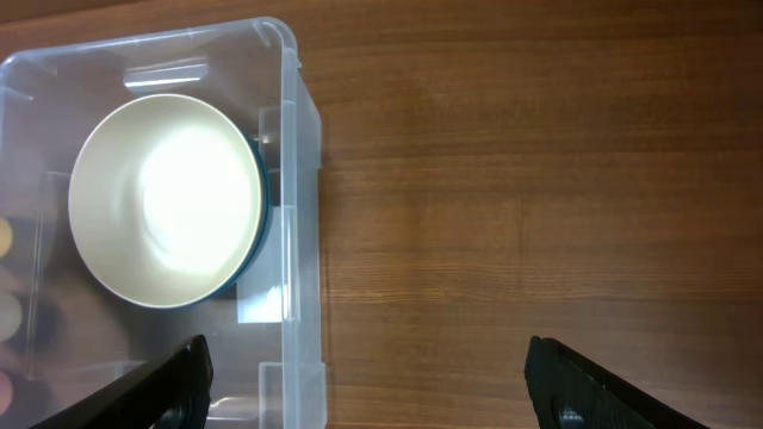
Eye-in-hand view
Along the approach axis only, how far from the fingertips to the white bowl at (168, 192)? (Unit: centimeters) The white bowl at (168, 192): 30cm.
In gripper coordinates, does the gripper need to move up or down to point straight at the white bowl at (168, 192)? It's down in the gripper's frame.
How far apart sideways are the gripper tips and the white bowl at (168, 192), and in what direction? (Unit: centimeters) 22cm left, approximately.
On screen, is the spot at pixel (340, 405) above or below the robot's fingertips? The spot at pixel (340, 405) appears below the robot's fingertips in the frame.
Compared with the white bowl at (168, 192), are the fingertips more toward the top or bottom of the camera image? The fingertips are closer to the bottom edge than the white bowl at (168, 192).
